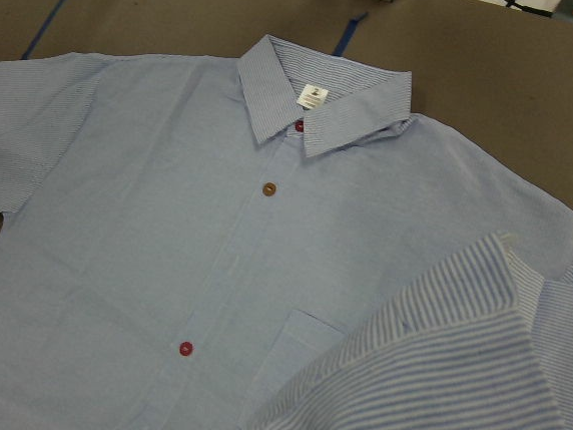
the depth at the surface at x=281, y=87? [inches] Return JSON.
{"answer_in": 18.7}
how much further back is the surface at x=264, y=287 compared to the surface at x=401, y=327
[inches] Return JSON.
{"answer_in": 10.5}
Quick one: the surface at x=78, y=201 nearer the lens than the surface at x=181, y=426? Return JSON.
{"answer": false}
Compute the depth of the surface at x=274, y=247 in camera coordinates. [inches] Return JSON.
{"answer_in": 17.1}
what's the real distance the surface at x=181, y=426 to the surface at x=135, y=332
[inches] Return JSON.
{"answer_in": 3.9}
